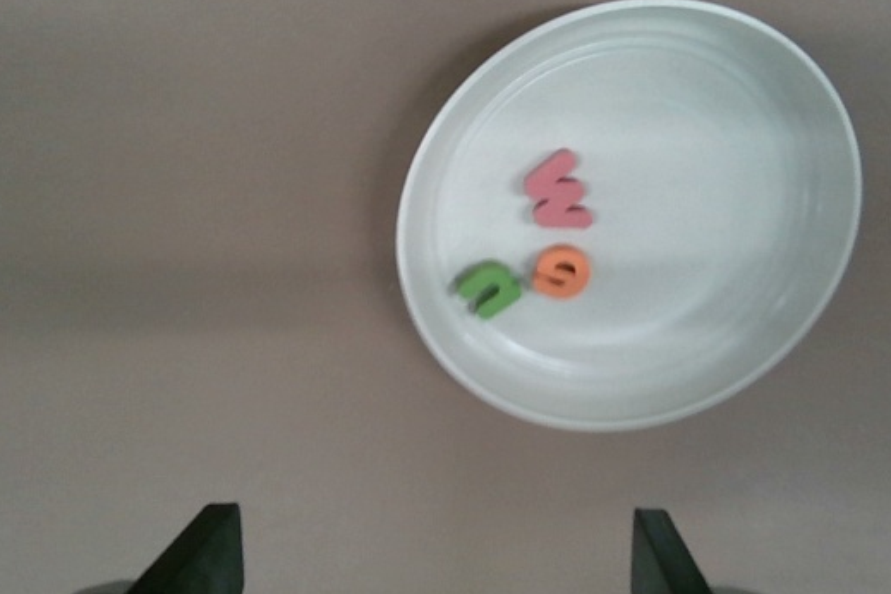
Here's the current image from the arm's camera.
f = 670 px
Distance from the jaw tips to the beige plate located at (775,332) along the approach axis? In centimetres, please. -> 15.7 cm.
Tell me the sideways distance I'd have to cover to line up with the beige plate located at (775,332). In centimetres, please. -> Something like 15.1 cm right.
